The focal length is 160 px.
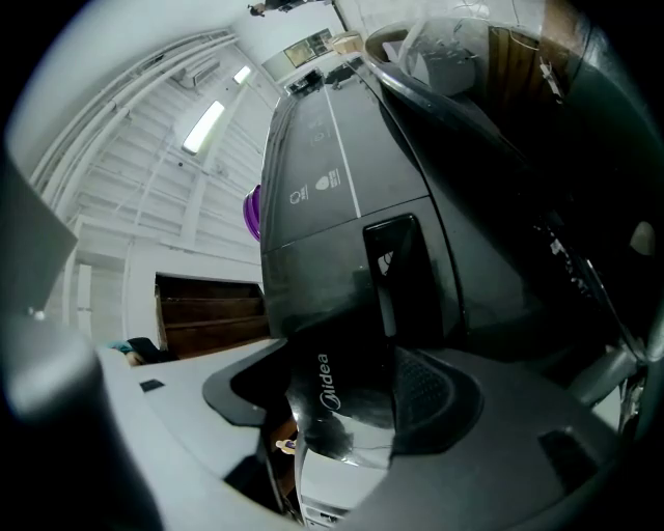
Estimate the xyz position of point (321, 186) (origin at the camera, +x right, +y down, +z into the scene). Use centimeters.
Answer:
(-1.1, -5.5, 10.3)

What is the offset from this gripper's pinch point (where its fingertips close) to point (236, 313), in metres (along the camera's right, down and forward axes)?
(-1.082, 0.472, 1.399)

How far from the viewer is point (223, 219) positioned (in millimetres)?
1808

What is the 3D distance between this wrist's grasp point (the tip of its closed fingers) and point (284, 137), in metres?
0.187

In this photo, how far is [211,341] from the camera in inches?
41.89

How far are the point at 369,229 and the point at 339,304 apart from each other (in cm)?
4.7

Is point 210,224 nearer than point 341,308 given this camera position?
No

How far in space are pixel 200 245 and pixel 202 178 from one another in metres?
0.810

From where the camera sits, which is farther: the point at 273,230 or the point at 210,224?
the point at 210,224

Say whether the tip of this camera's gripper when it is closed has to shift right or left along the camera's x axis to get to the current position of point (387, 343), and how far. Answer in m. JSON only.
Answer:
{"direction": "right", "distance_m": 0.035}

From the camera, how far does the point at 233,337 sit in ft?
4.220

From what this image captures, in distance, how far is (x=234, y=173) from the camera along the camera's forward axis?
6.710 ft

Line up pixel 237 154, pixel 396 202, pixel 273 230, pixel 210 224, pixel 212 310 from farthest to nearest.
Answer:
pixel 237 154, pixel 210 224, pixel 212 310, pixel 273 230, pixel 396 202

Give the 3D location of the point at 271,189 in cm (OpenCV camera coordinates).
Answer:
(-5.6, -6.6, 12.3)

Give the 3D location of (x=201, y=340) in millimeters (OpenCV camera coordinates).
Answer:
(-1109, 621, 991)

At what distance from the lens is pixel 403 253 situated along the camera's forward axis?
0.082 metres

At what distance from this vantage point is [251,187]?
2.360m

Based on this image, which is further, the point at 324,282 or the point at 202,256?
the point at 202,256

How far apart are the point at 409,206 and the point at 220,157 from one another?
2964mm

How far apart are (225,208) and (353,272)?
8.101ft

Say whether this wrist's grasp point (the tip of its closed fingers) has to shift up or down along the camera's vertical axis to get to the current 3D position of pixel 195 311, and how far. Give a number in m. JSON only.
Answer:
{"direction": "down", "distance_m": 0.360}

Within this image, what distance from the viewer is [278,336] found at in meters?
0.102

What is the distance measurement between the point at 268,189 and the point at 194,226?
5.955ft

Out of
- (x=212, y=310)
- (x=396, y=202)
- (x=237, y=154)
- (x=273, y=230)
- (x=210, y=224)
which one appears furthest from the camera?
(x=237, y=154)

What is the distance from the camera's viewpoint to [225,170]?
4.940 feet

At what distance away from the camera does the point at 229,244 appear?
6.089 ft

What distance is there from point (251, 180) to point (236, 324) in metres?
2.368
